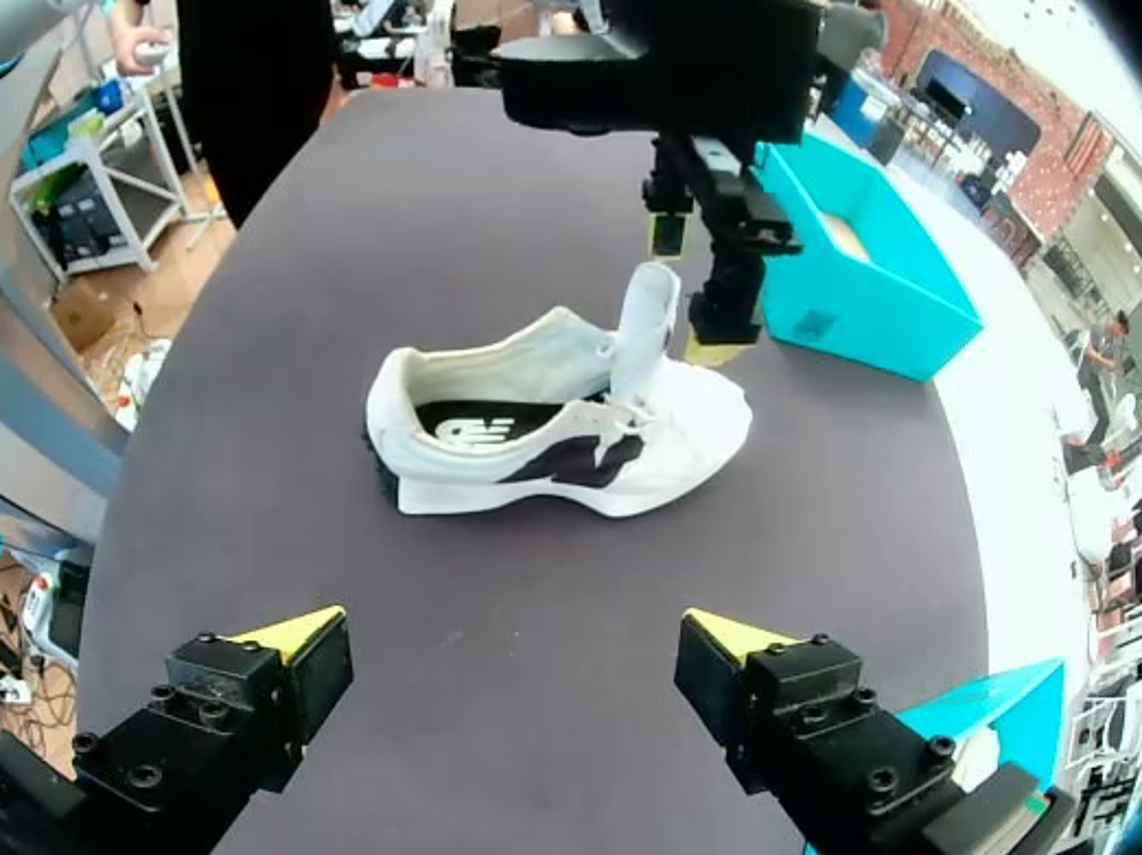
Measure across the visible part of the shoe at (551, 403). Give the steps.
Physical span ≈ 13.8 cm
Opposite edges: (525, 327), (589, 511)
Span in the image = sqrt((589 - 525)^2 + (511 - 327)^2) = 195 px
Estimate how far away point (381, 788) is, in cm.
24.1
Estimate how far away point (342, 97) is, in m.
2.15
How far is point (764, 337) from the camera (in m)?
0.44
